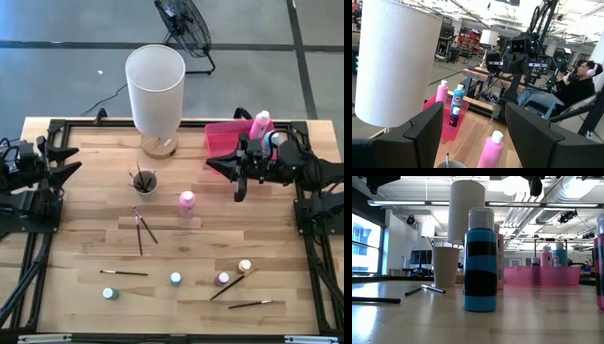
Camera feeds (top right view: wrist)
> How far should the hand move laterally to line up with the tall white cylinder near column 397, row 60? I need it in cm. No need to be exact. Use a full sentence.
Measured left/right from the fingertips, the tall white cylinder near column 397, row 60 sits 13 cm left.
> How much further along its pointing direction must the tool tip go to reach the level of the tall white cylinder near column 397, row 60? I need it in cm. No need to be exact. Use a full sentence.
Depth-wise, along the approach, the tall white cylinder near column 397, row 60 lies in front of the fingers by 18 cm.
